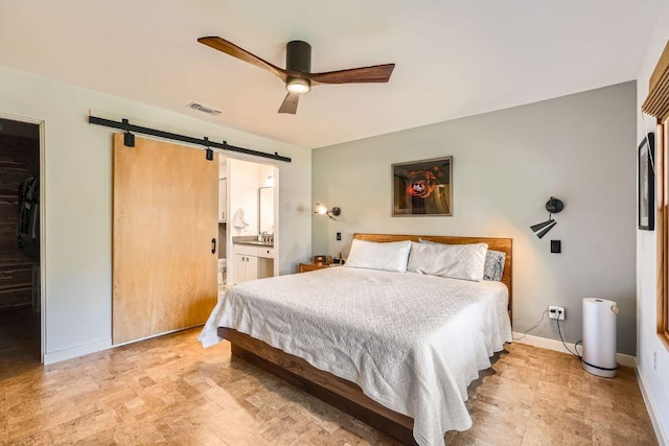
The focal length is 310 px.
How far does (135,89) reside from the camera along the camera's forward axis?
111 inches

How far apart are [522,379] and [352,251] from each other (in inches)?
85.3

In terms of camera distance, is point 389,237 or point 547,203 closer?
point 547,203

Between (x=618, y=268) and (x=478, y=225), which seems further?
(x=478, y=225)

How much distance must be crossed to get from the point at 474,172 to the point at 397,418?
2680 millimetres

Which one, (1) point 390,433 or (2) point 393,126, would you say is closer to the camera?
(1) point 390,433

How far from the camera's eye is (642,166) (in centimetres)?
226

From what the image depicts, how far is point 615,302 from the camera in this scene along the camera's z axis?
2.66 meters

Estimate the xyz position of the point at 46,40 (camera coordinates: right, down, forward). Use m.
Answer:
(-1.91, -1.21, 2.08)

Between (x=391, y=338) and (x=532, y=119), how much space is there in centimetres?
271

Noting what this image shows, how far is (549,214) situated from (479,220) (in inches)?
25.1

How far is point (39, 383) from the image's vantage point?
2354 mm

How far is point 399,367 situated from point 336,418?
0.66m

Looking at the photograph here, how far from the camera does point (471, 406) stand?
207 cm

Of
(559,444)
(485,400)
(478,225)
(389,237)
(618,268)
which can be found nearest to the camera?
(559,444)

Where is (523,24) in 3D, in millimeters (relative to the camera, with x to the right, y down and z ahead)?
(1132, -1192, 1883)

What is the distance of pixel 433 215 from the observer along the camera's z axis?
12.3 ft

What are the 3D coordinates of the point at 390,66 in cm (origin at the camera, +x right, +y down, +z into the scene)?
(34, -96, 192)

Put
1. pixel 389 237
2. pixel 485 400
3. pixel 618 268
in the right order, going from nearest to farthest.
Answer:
pixel 485 400 → pixel 618 268 → pixel 389 237

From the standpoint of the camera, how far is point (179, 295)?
3.49 metres

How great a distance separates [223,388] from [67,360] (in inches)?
62.4

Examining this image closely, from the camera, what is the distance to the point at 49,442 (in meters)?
1.74

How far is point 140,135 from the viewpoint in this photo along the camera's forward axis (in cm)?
318
